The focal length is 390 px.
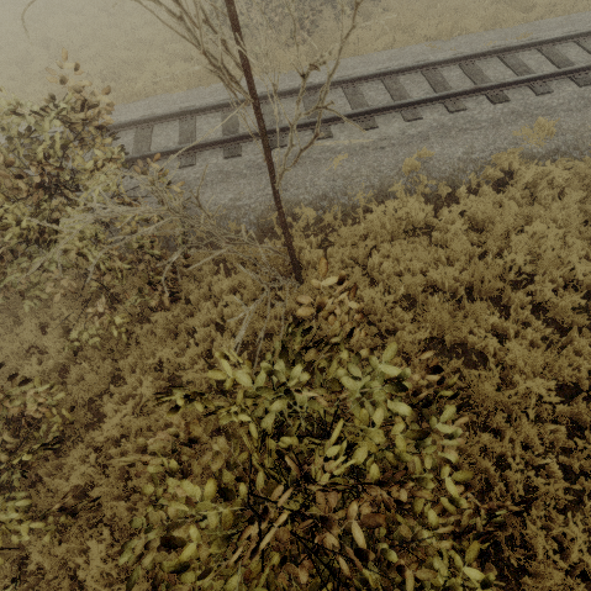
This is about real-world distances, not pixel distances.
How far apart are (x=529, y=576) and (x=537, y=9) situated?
1454 cm

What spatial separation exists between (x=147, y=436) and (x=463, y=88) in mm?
9458

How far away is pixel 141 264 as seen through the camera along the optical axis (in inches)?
263

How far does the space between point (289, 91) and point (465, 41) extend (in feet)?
17.9

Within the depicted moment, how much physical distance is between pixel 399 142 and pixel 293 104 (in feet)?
9.86

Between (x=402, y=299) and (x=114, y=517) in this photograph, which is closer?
(x=114, y=517)

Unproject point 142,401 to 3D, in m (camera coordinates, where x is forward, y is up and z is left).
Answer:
(6.18, -1.57, 2.26)

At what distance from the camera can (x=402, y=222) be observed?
7.43 m

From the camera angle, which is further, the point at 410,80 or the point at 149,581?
the point at 410,80

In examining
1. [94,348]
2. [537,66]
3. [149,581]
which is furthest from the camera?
[537,66]

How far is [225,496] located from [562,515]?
4.48 m

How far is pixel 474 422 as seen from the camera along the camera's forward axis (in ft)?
18.1

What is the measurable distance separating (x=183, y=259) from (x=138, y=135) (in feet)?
17.0

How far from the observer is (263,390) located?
2938mm

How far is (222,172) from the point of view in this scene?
8678mm

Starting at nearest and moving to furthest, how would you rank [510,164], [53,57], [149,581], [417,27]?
[149,581], [510,164], [417,27], [53,57]

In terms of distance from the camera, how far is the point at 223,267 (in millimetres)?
7985

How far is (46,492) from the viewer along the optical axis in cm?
581

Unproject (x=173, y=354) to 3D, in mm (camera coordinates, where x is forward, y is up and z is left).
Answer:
(6578, -939, 1931)

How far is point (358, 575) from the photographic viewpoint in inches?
112

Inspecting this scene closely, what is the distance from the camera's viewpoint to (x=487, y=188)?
7815 mm

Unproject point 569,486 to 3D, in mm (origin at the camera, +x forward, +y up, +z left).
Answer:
(4703, -2383, -3425)

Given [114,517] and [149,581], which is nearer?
[149,581]
